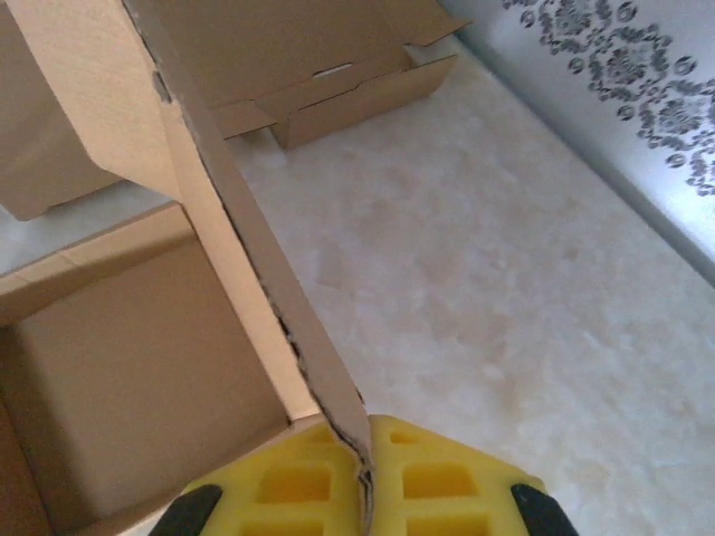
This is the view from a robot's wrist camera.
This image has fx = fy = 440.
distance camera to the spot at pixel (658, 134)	37.0 cm
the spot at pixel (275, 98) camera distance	36.0 cm
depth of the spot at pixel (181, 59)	35.2 cm
